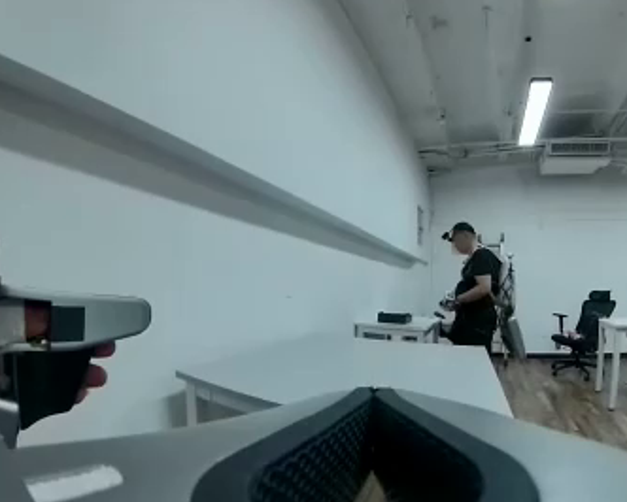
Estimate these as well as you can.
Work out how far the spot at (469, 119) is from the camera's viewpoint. 10.3ft
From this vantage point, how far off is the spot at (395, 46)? 7.1ft
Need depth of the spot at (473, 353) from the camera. 3.7ft
